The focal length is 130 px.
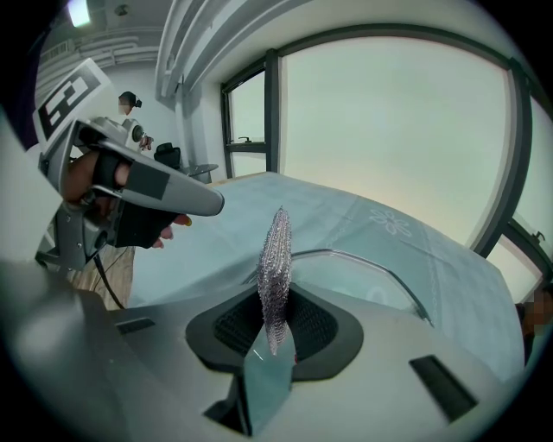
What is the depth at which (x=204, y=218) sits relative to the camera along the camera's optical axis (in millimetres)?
338

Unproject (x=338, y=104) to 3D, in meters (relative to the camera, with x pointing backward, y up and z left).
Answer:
(-0.631, 0.735, -0.400)

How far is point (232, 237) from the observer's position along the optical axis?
10.86 inches

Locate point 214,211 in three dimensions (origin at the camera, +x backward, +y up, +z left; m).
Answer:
(-0.099, 0.006, 0.049)

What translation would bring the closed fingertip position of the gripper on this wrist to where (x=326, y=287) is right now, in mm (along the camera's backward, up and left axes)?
(-73, -51, -84)

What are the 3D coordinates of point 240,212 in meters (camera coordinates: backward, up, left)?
(-0.370, 0.019, 0.102)

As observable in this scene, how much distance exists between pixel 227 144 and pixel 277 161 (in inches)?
38.26

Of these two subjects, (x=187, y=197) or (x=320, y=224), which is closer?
(x=187, y=197)

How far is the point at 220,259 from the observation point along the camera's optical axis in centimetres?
22.3

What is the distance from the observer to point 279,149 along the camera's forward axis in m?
1.121

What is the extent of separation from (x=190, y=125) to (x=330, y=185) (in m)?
2.371

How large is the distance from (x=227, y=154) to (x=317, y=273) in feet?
6.519

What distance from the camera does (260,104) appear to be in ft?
3.397

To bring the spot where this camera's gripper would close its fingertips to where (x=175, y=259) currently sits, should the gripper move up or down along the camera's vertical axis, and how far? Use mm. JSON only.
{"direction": "down", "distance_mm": 25}

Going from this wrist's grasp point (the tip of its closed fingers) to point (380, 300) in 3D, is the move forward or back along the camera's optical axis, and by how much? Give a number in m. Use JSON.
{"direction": "forward", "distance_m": 0.042}

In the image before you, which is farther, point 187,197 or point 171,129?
point 171,129

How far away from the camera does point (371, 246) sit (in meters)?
0.253

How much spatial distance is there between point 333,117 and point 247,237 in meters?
0.937

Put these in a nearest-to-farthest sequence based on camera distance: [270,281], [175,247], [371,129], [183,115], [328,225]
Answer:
1. [270,281]
2. [175,247]
3. [328,225]
4. [371,129]
5. [183,115]

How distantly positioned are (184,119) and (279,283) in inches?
104.95

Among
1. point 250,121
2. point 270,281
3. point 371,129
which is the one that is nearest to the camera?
point 270,281

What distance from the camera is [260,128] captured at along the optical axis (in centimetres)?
117.3

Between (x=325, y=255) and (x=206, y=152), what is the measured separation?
1.941 metres

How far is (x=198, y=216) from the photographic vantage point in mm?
348

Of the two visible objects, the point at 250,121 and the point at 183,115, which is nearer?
the point at 250,121

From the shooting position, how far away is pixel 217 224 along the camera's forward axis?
316mm

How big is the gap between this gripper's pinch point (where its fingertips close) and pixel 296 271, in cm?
11.3
